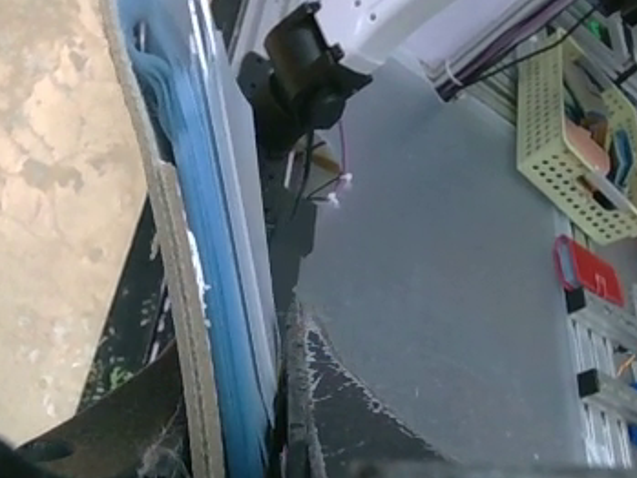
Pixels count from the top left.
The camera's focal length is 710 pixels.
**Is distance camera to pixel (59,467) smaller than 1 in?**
No

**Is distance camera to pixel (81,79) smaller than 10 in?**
No

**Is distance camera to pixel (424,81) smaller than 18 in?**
No

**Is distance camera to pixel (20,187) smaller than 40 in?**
Yes

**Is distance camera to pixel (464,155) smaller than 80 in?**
Yes

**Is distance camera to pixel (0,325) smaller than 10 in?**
No

